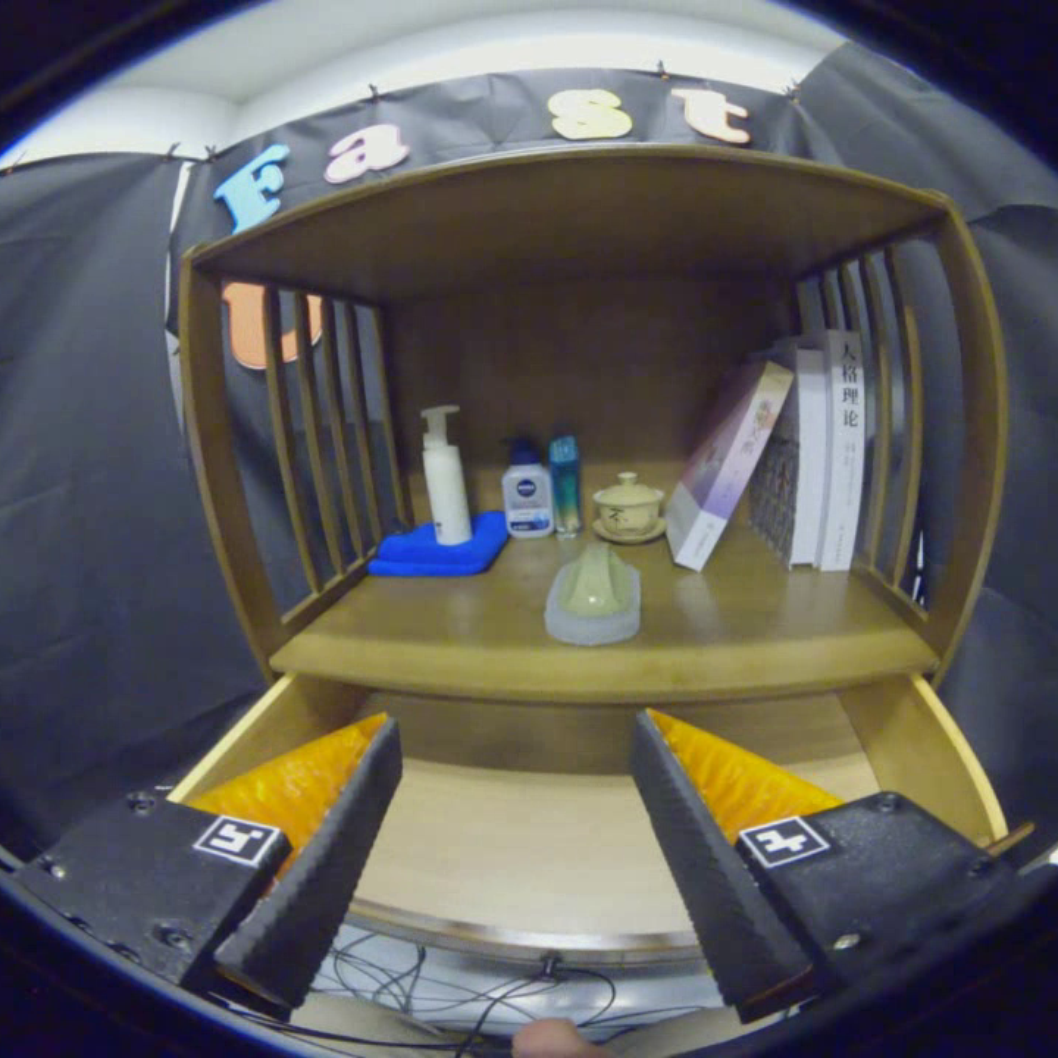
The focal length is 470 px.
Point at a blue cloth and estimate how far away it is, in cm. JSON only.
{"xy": [412, 556], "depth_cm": 51.0}
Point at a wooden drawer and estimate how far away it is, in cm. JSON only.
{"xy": [516, 869], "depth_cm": 24.4}
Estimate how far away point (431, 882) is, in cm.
23.3
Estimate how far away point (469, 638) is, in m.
0.37
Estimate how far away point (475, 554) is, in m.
0.50
